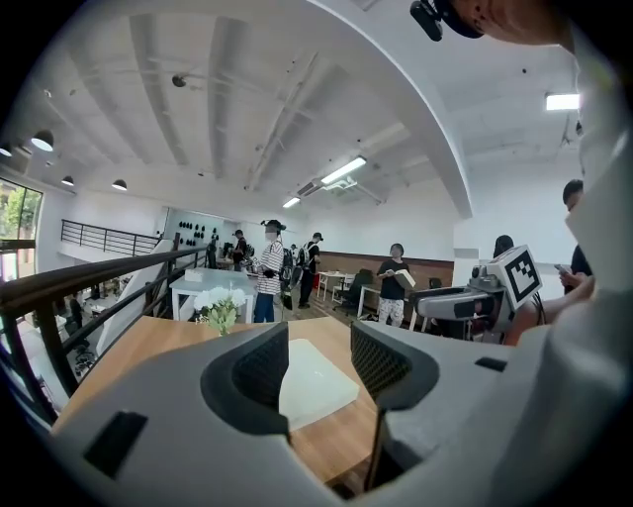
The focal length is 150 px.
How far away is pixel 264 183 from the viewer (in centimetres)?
497.8

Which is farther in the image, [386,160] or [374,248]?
[374,248]

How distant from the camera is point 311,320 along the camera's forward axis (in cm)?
98.2

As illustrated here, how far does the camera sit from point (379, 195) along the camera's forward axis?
147.35 inches

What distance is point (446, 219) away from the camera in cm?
233.7

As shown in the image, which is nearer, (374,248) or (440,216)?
(440,216)

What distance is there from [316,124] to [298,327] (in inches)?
120.03

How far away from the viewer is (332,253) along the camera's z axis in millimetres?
5173

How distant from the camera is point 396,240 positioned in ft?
10.729

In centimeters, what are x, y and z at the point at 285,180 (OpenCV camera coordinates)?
(-106.8, -227.3, 452.2)

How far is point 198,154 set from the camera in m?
3.378

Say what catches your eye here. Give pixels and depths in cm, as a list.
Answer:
- slab [312, 381]: 37.5 cm

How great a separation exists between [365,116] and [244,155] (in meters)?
3.231

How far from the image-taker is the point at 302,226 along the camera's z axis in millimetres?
6564

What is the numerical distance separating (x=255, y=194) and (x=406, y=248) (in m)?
5.719

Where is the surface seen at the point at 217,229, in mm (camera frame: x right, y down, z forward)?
(-4282, -907, 5581)

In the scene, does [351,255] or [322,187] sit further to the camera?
[351,255]

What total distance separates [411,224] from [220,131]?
15.933ft
